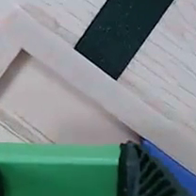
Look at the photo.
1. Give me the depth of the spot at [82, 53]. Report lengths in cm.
14.9
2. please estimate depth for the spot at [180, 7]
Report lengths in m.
0.151
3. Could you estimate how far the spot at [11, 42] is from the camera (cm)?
14.3
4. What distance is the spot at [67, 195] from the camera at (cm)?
12.7
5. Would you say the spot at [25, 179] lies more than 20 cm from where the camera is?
No.
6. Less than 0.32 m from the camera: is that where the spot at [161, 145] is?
Yes.
